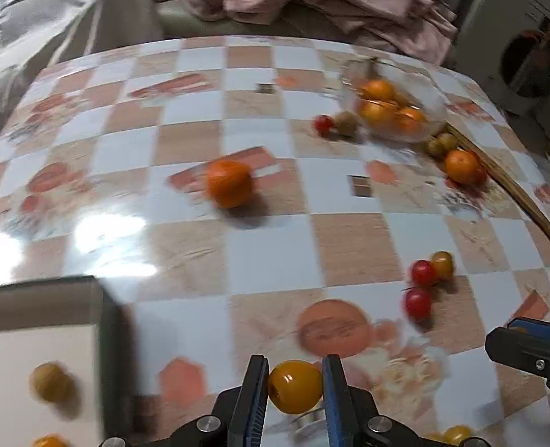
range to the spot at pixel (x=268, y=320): 196 mm
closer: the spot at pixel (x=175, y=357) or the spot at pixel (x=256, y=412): the spot at pixel (x=256, y=412)
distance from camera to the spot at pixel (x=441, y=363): 185 mm
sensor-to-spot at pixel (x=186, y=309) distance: 196 mm
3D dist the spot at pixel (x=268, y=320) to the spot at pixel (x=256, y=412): 119 mm
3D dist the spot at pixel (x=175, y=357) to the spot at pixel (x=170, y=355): 3 mm
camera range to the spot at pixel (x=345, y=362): 183 mm
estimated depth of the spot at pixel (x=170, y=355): 177 mm
